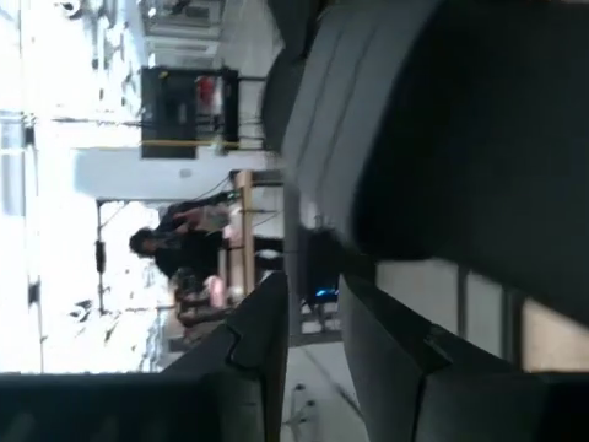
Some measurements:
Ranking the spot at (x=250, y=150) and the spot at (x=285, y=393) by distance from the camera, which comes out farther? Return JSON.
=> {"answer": "spot at (x=285, y=393)"}
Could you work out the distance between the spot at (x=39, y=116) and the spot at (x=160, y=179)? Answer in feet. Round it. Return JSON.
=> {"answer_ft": 4}
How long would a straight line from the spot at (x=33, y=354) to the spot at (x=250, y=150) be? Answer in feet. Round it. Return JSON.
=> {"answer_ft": 8}
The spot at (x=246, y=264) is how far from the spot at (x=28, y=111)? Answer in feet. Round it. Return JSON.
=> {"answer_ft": 7}
